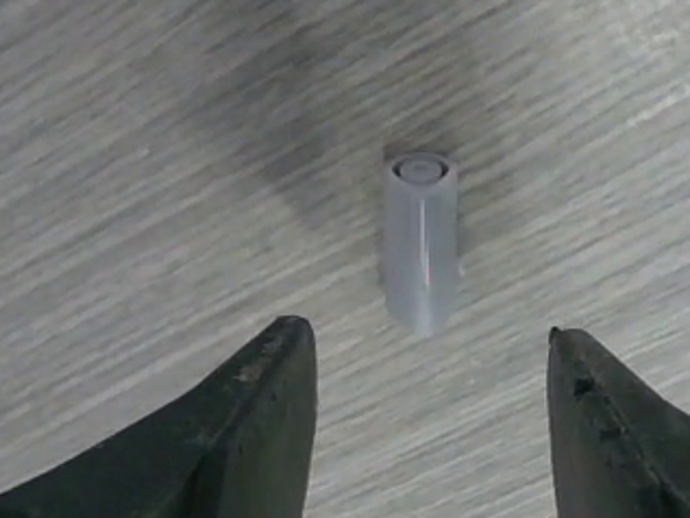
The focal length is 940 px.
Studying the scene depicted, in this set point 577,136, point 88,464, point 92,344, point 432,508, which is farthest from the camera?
point 432,508

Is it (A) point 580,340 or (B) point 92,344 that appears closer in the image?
(A) point 580,340

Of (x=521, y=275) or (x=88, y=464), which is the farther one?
(x=521, y=275)

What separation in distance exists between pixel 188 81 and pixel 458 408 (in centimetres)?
8.6

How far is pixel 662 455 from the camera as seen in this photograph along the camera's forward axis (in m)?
0.082

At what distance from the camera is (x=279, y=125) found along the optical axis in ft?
0.502

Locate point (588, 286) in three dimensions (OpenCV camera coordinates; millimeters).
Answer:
(46, 5, 172)

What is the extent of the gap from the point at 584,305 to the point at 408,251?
41 mm

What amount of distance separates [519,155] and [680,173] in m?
0.029

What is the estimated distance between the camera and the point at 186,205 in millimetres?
163

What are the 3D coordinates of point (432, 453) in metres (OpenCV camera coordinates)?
(0.019, 0.041, 0.199)

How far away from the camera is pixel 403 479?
0.670 feet

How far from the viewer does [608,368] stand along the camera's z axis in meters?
0.107

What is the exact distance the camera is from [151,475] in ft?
0.268

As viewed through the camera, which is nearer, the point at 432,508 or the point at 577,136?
the point at 577,136

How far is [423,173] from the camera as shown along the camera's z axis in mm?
151

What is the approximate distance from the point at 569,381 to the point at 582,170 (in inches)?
2.22

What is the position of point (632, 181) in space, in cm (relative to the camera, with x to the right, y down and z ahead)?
(5.0, -1.3, 15.7)

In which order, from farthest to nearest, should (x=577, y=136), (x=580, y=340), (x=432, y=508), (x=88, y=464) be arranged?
(x=432, y=508), (x=577, y=136), (x=580, y=340), (x=88, y=464)

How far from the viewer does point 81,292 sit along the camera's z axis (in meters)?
0.175

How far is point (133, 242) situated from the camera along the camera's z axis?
168mm

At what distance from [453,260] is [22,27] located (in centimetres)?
7.7
